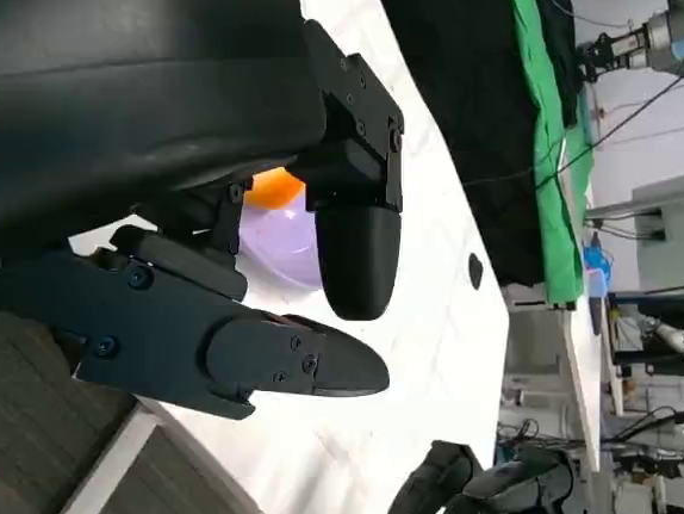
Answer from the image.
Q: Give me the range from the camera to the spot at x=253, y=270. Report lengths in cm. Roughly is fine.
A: 32 centimeters
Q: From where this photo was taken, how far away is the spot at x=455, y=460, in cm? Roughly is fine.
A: 26 centimeters
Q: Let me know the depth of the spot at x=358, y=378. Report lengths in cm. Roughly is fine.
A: 12 centimeters
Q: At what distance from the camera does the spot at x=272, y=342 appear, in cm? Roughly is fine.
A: 9 centimeters
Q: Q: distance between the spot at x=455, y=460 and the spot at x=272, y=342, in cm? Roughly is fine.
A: 21 centimeters
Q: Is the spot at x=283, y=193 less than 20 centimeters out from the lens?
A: no
